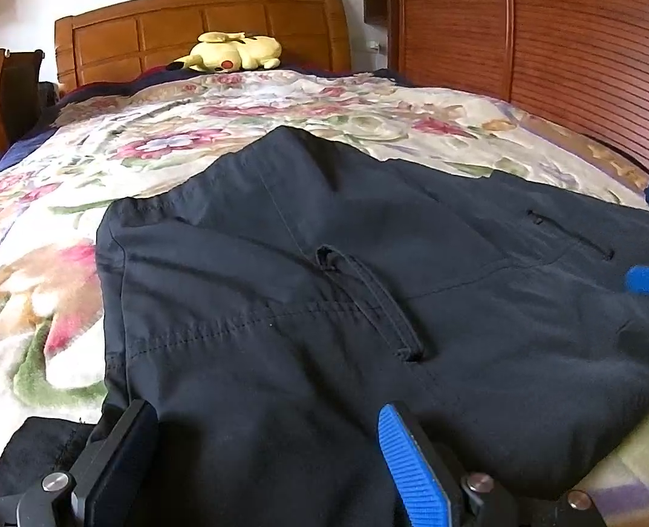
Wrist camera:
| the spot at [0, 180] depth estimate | 49.6 cm |
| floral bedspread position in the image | [48, 271] |
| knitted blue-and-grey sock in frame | no |
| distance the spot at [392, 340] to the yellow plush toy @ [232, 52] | 154.0 cm |
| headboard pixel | [205, 23] |
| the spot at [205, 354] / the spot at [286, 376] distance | 3.5 cm |
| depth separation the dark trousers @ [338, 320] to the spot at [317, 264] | 3.5 cm |
